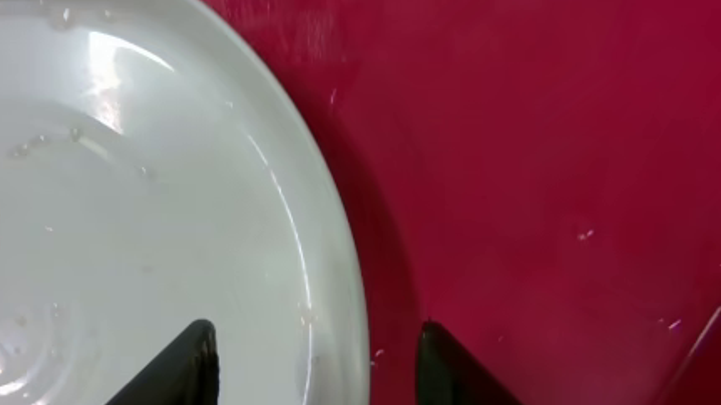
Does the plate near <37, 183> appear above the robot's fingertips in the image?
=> Yes.
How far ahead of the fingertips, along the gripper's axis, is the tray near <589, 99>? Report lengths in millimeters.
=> Along the tool axis, the tray near <589, 99> sits beyond the tool tip by 44 millimeters.
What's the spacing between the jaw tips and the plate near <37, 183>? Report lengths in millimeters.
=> From the fingertips, the distance to the plate near <37, 183> comes to 78 millimeters.
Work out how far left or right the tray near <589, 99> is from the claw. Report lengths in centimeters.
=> For the fingers to line up with the tray near <589, 99>, the hand should shift 6.2 centimeters right.
